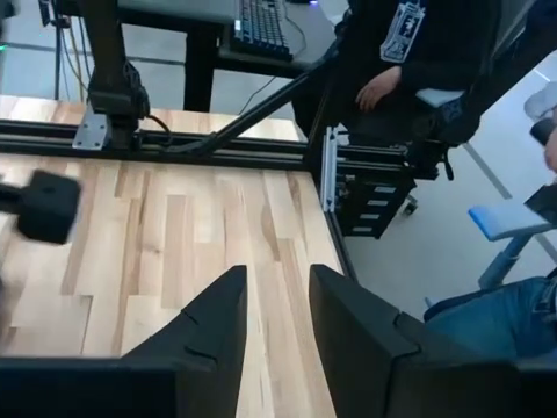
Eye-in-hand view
> Could you estimate how far the spot at pixel (118, 336) is from the camera, in millimetres?
440 mm
> Let me know the depth of the spot at pixel (51, 163). In millimetres, please.
612 mm
> What is the Euclidean distance between the spot at pixel (368, 101) and the spot at pixel (174, 87), in millimetres?
1217 mm
> is the camera less than 200 mm away from the spot at pixel (33, 317)
Reply YES or NO.
NO
> Give the depth of the spot at pixel (368, 101) relative to the camera. In millimetres, please.
1432 mm
> how far away is the spot at pixel (462, 42) from the camera in this shot
In millimetres, please.
1338 mm
> Of the spot at pixel (174, 87) and the spot at pixel (128, 132), is the latter farther from the camera? Reply YES or NO.
NO
> Determine the distance from the spot at pixel (33, 317) to the spot at pixel (462, 42). In millimetres, please.
1474 mm
